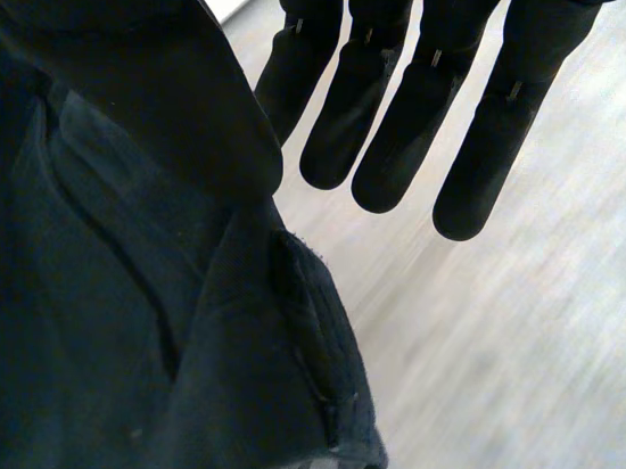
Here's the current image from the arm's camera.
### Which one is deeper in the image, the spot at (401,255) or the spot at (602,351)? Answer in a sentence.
The spot at (401,255) is further.

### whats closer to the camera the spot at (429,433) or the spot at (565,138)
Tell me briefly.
the spot at (429,433)

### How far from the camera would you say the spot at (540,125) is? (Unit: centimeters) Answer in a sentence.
I'd estimate 61.9 cm.

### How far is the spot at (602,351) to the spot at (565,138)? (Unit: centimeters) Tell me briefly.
~28.5 cm

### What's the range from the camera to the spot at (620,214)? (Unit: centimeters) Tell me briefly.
About 54.4 cm.

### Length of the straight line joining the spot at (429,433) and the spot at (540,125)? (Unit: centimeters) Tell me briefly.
Looks like 43.6 cm.

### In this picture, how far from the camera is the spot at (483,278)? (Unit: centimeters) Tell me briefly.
Roughly 55.5 cm from the viewpoint.

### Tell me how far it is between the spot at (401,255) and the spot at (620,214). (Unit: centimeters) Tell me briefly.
Straight line: 27.4 cm.

